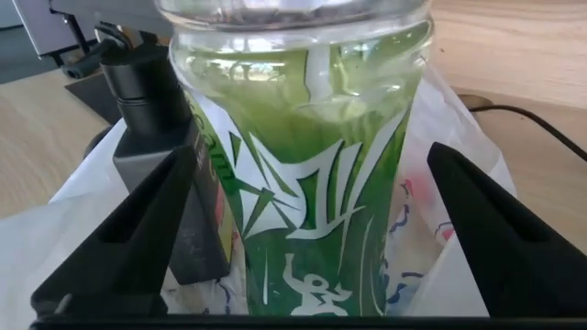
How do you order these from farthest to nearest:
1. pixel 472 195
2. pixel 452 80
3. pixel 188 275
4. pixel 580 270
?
1. pixel 452 80
2. pixel 188 275
3. pixel 472 195
4. pixel 580 270

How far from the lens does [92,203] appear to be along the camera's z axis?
182 millimetres

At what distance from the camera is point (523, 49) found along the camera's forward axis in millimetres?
307

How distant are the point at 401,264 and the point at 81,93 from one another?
54.0cm

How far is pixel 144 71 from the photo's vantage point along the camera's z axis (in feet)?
0.400

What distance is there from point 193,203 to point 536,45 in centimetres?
36.1

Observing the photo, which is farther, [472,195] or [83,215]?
[83,215]

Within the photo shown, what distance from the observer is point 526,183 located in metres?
0.229

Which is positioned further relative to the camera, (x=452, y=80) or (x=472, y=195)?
(x=452, y=80)

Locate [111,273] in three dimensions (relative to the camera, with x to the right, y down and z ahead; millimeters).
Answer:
(-39, 24, 65)

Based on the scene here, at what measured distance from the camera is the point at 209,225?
154mm

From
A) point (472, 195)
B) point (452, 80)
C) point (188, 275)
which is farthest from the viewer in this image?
point (452, 80)

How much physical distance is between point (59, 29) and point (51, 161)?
0.761 meters

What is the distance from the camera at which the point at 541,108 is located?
0.311m

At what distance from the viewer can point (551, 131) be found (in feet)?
0.900

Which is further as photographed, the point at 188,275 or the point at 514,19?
the point at 514,19

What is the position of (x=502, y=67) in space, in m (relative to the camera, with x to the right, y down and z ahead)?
(0.232, -0.108, 0.326)

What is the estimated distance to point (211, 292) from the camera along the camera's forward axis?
173mm

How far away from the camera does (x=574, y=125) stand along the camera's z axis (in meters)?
0.283

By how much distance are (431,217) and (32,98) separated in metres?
0.641

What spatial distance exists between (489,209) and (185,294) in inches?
6.28

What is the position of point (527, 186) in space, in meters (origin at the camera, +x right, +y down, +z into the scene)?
(0.181, 0.016, 0.226)
